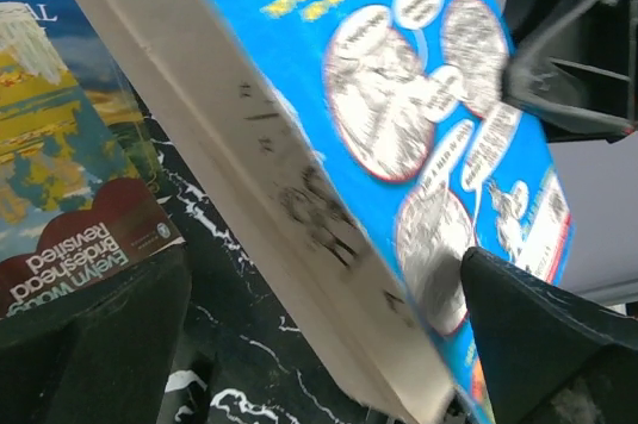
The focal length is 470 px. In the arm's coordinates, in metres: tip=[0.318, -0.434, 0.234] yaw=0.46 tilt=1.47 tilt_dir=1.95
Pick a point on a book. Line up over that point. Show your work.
Book: at (51, 211)
Going straight down, the gripper lands at: (325, 258)
Gap right in the picture ≈ -0.058 m
Gap up in the picture ≈ 0.078 m
Picture right, in the arm's axes = (cos(yaw), sin(yaw)) = (cos(0.46), sin(0.46)) = (0.896, 0.444)
Picture up, in the arm's axes = (-sin(yaw), cos(yaw)) = (-0.444, 0.896)
Move = gap right × picture right + gap up × picture up = -0.058 × (0.896, 0.444) + 0.078 × (-0.444, 0.896) = (-0.087, 0.044) m
New position = tip + move = (0.318, -0.434) + (-0.087, 0.044) = (0.231, -0.390) m
Length of the move = √((-0.087)² + 0.044²) = 0.097 m
Lined up before the move (within 0.02 m)? 0.097 ≥ 0.02, so no
